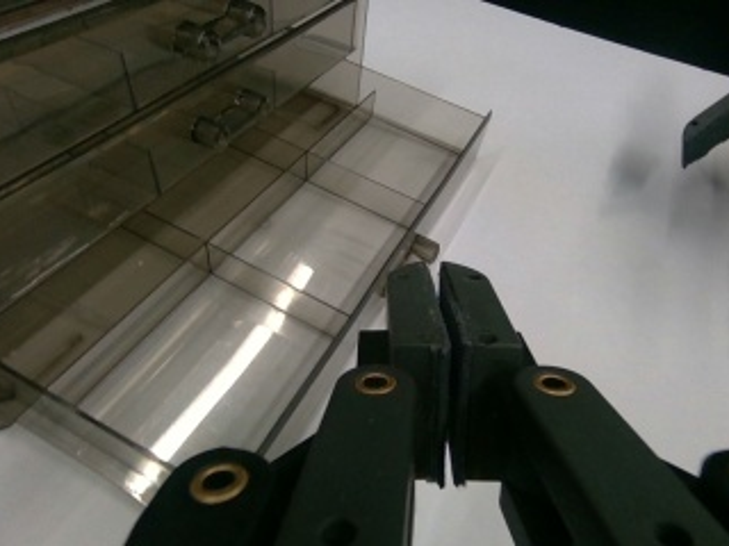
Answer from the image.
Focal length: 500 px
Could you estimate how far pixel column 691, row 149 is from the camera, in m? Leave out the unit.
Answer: 0.238
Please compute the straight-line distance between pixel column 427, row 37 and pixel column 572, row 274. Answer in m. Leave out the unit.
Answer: 0.235
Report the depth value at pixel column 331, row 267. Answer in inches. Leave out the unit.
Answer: 8.4
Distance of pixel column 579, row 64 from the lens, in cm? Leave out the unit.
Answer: 37.5
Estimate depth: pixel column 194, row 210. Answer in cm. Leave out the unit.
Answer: 22.7
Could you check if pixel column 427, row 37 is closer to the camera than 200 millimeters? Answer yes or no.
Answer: No
